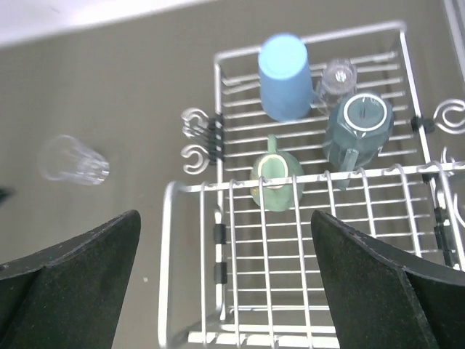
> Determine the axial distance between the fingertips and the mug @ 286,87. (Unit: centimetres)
Approximately 24.5 cm
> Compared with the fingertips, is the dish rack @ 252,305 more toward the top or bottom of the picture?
Bottom
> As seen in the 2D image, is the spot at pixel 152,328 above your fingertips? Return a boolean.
False
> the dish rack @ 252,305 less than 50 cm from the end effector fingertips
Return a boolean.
True
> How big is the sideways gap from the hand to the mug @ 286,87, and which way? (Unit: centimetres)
7.5 cm right
